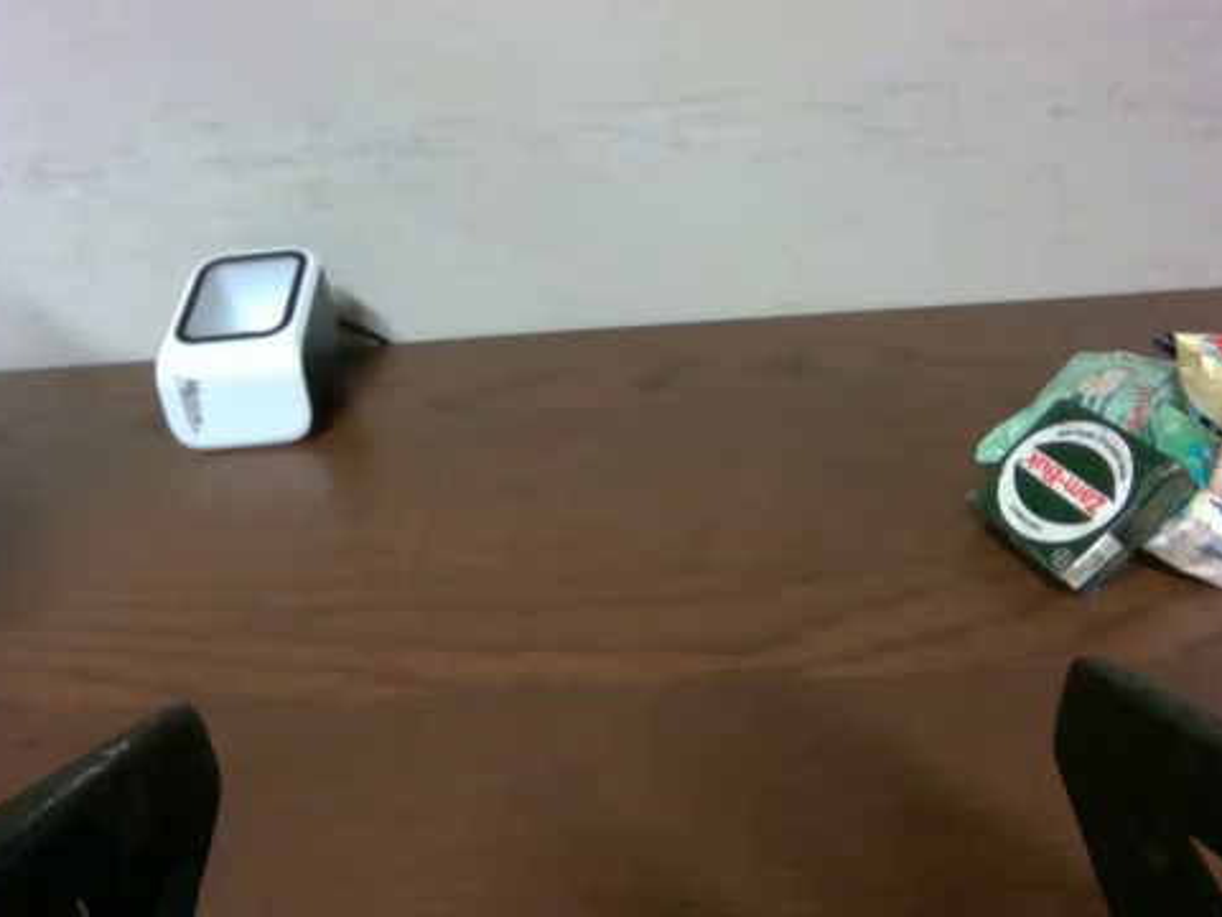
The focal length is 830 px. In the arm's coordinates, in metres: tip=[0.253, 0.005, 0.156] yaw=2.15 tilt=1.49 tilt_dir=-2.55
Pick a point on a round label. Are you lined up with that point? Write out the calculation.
Round label: at (1088, 485)
Spot straight below the gripper: below the image
Gap right in the image ≈ 0.186 m
Gap up in the image ≈ 0.222 m
Image right, in the arm's axes = (cos(yaw), sin(yaw)) = (cos(2.15), sin(2.15)) = (-0.547, 0.837)
Image up, in the arm's axes = (-sin(yaw), cos(yaw)) = (-0.837, -0.547)
Move = gap right * image right + gap up * image up = 0.186 * (-0.547, 0.837) + 0.222 * (-0.837, -0.547) = (-0.288, 0.034) m
Target = tip + move = (0.253, 0.005) + (-0.288, 0.034) = (-0.035, 0.039) m
Length of the move = sqrt((-0.288)^2 + 0.034^2) = 0.290 m
Lined up (within 0.02 m)? 0.290 >= 0.02, so no
